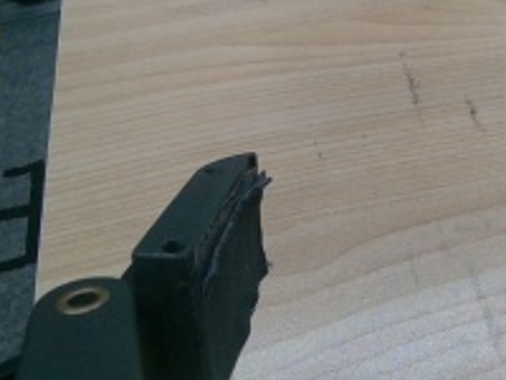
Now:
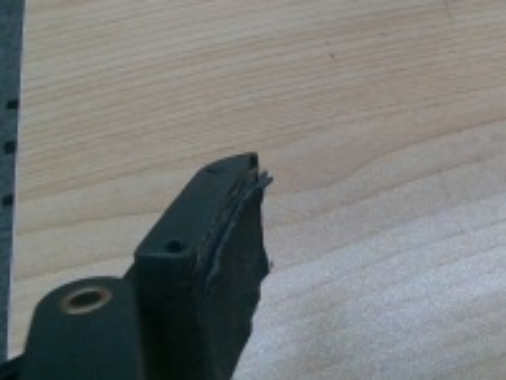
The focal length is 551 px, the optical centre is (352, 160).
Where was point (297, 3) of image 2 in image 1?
[290, 107]
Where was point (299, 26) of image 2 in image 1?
[292, 128]
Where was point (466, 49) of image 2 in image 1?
[435, 150]
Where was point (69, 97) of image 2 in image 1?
[89, 187]
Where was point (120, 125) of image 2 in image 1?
[133, 213]
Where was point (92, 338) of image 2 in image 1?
on the gripper
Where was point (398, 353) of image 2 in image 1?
out of view
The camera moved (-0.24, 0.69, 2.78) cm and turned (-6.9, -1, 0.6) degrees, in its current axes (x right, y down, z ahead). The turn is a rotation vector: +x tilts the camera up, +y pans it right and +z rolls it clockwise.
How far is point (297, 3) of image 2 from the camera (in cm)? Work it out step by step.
Same point in image 1: (290, 107)
Lens distortion: small
With the camera's turn undone = (290, 107) rotated by (6.9, 1, -0.6) degrees = (298, 40)
Shift in y = 40 - 3 = 37 px
Pixels from centre = 40 - 160 = -120 px
Depth = (focal length * move down - pixels from centre * move ahead) / shift = (551 * 0.69 - (-120) * 2.78) / 37 = (380.19 - (-333.6)) / 37 = 713.79 / 37 = 19.3 cm
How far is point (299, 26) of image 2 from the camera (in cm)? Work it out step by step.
Same point in image 1: (292, 128)
Lens distortion: small
With the camera's turn undone = (292, 128) rotated by (6.9, 1, -0.6) degrees = (300, 61)
Shift in y = 61 - 26 = 35 px
Pixels from centre = 61 - 160 = -99 px
Depth = (focal length * move down - pixels from centre * move ahead) / shift = (551 * 0.69 - (-99) * 2.78) / 35 = (380.19 - (-275.22)) / 35 = 655.41 / 35 = 18.7 cm
